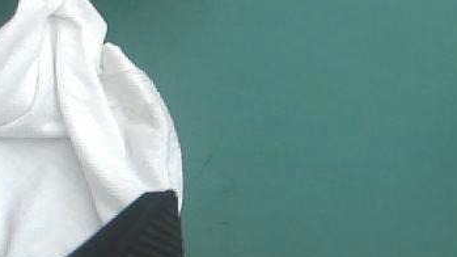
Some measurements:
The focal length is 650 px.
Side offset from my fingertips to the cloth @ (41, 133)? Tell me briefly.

Around 18.7 cm left.

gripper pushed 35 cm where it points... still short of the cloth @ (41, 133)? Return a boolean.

false

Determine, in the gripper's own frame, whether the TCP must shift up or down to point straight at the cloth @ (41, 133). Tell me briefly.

Move the gripper down.

